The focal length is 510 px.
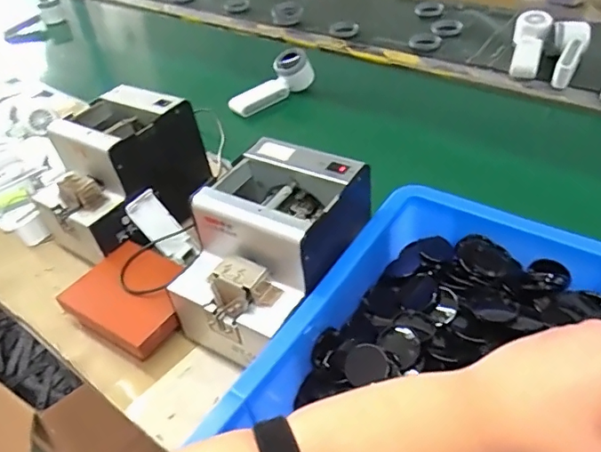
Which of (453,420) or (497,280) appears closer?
(453,420)

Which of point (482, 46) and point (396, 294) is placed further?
point (482, 46)

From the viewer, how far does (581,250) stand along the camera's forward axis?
47.8 cm

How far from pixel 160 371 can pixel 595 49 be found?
2.919 feet

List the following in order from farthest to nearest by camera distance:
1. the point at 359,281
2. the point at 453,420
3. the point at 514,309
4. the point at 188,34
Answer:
the point at 188,34 → the point at 359,281 → the point at 514,309 → the point at 453,420

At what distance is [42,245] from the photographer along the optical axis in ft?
2.217

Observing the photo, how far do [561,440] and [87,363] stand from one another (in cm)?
42.8

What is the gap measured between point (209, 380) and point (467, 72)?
720mm

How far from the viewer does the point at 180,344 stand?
0.534 metres

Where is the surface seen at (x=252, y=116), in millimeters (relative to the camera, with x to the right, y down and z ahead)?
(-82, -189, 885)

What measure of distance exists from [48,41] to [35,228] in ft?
3.032

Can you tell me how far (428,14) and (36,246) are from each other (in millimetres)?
942

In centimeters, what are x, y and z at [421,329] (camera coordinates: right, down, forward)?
(11.1, 9.4, 46.8)

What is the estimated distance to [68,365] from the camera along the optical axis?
1.712ft

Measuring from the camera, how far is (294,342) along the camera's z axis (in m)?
0.425

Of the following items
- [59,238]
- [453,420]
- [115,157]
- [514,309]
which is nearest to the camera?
[453,420]

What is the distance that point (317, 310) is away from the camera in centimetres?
44.3

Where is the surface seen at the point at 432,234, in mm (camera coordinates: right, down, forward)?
(142, 9, 552)

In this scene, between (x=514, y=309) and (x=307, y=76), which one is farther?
(x=307, y=76)

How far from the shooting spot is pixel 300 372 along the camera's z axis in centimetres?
44.2

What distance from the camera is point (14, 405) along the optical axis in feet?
3.833

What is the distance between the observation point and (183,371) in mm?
511

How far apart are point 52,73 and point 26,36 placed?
0.583 ft
